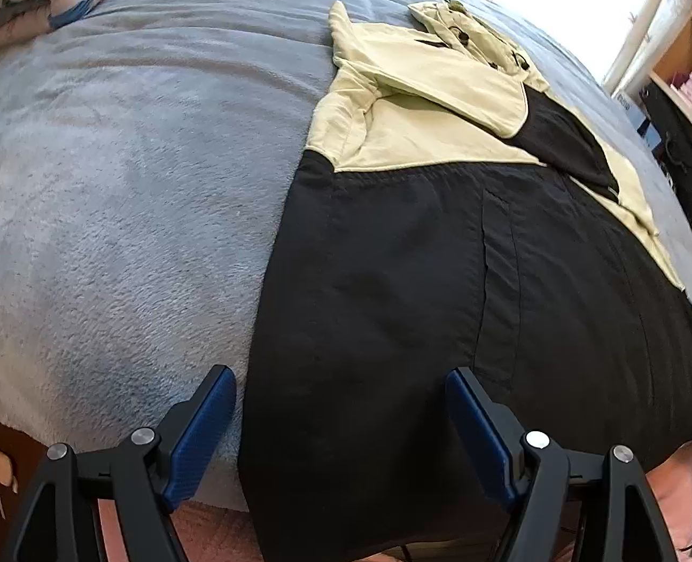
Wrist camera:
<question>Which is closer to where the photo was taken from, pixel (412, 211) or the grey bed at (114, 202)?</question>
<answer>The grey bed at (114, 202) is closer to the camera.</answer>
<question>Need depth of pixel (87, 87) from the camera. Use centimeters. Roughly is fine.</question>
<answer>It's roughly 18 cm from the lens.</answer>
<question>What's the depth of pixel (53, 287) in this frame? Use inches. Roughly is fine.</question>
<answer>Close to 4 in.</answer>
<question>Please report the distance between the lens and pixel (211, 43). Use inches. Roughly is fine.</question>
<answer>Pixel (211, 43) sits about 10 in away.</answer>
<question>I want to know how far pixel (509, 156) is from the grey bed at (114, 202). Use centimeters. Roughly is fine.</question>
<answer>Just about 31 cm.</answer>
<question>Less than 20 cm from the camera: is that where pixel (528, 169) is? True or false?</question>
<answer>False</answer>
